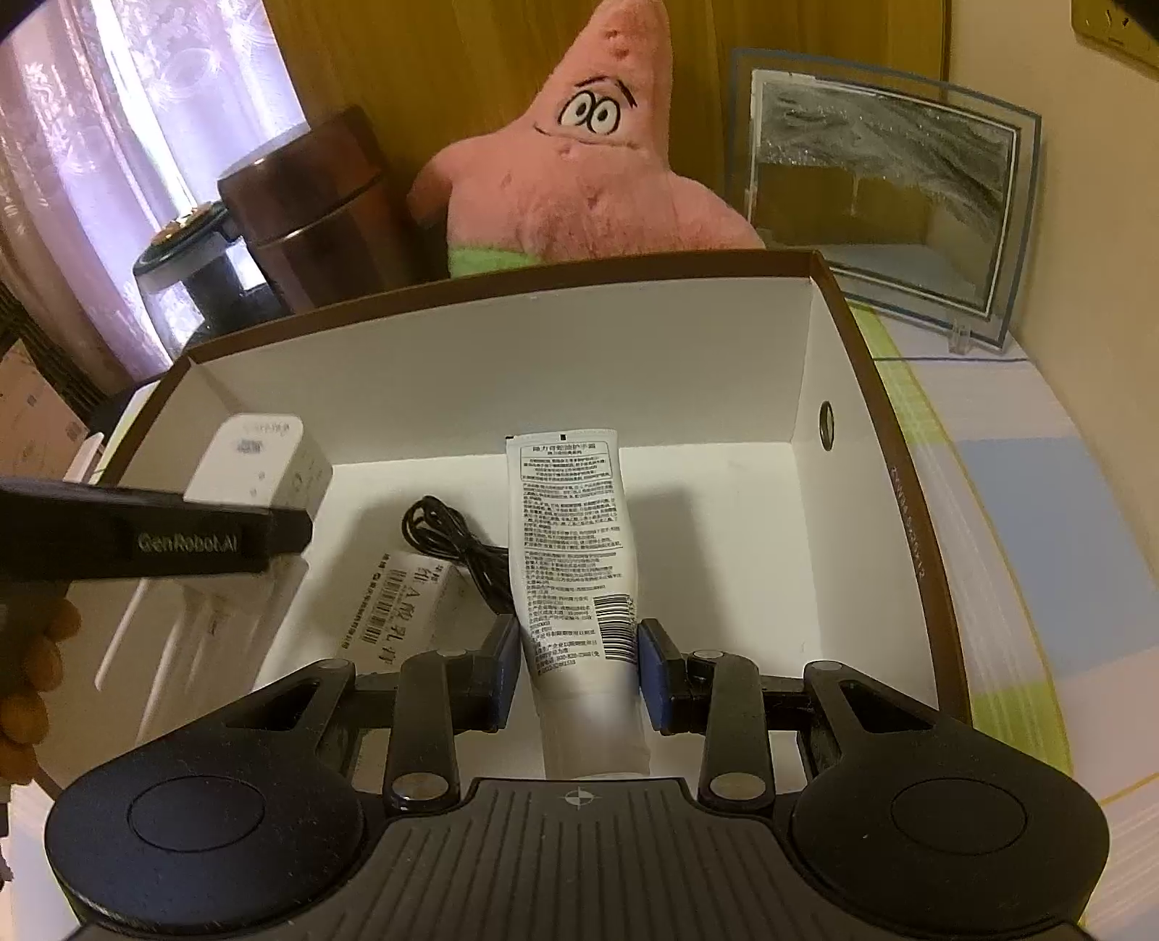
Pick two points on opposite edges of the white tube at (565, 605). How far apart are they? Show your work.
Physical size ≈ 3.2 cm
Edge pixels: (516, 609), (634, 601)
Size in pixels = sqrt((634 - 516)^2 + (609 - 601)^2) = 118 px
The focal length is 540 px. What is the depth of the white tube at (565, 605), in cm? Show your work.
Distance = focal length * physical size / size in pixels = 540 * 3.2 / 118 = 14.6 cm
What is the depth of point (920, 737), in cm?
6.0
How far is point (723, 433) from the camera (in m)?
0.278
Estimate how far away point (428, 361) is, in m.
0.251
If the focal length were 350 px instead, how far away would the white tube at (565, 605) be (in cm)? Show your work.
Distance = focal length * physical size / size in pixels = 350 * 3.2 / 118 = 9.5 cm
